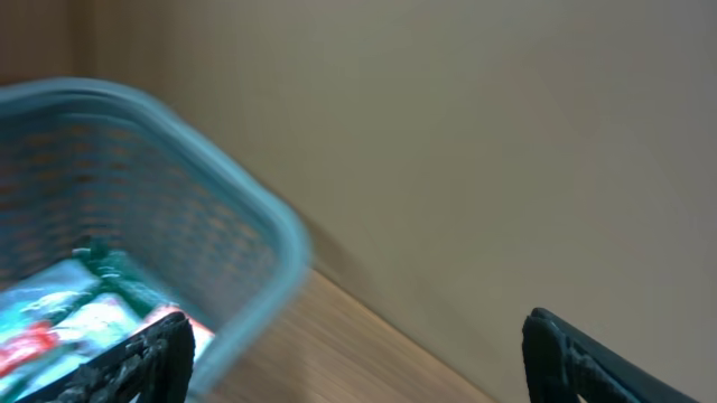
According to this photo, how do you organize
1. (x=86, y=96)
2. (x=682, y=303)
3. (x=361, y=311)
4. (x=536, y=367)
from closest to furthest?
(x=536, y=367) < (x=86, y=96) < (x=682, y=303) < (x=361, y=311)

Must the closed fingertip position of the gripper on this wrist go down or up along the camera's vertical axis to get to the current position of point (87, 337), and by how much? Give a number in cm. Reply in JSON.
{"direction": "down", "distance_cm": 12.3}

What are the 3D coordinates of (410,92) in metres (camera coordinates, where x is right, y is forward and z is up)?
(0.062, 0.437, 0.132)

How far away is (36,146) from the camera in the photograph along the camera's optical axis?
342 millimetres

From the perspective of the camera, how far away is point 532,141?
0.408 metres

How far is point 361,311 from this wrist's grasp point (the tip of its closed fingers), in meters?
0.585

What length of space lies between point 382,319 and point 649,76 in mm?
521

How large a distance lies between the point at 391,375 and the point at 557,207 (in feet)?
1.234

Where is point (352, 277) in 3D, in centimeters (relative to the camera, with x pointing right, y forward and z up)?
(-1.2, 65.2, -13.4)

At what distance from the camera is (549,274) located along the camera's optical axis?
478 millimetres

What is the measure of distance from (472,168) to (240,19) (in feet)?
1.195

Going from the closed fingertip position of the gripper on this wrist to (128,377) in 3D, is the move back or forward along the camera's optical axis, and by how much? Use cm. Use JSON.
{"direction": "back", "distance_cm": 2.7}

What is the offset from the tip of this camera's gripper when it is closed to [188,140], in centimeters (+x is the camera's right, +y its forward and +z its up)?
(-17.1, 27.0, 9.6)

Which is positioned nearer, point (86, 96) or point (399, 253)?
point (86, 96)

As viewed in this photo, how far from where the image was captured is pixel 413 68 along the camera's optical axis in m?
0.423

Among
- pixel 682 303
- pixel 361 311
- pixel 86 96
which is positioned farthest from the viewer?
pixel 361 311

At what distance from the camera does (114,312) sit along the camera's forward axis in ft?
1.461

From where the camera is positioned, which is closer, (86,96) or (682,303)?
(86,96)

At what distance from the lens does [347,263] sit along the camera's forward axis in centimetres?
63.9

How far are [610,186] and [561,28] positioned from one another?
0.176 m

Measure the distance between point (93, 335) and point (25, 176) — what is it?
195 millimetres

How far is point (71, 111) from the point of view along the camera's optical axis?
1.146ft

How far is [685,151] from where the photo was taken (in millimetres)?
351

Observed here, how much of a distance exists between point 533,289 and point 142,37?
27.52 inches

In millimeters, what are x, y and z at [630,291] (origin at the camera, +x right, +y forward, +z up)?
(333, 442, -110)

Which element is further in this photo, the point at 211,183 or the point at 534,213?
the point at 534,213

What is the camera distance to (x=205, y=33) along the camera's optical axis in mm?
518
